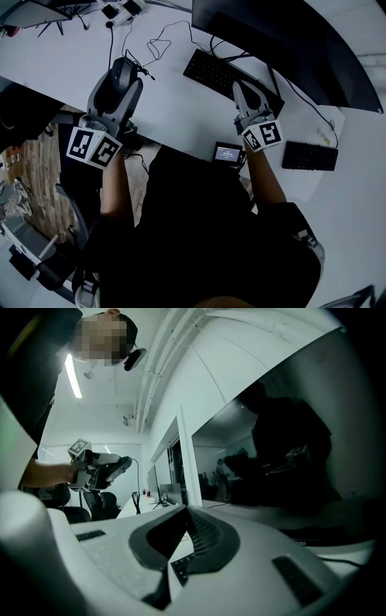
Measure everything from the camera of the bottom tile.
The camera sees pixel 134,425 at a depth of 2.49 m.
Relative to the camera, pixel 159,391 sits at a depth of 1.67 m.
Taking depth into account, pixel 176,459 and pixel 250,512 are 1.51 m apart.
The distance between the lens and pixel 250,512 is 0.17 m.
Comparing pixel 121,493 with pixel 176,459, the object at greater depth is pixel 121,493.
Taking depth into account, pixel 149,440 and pixel 121,493 are 1.81 m apart.
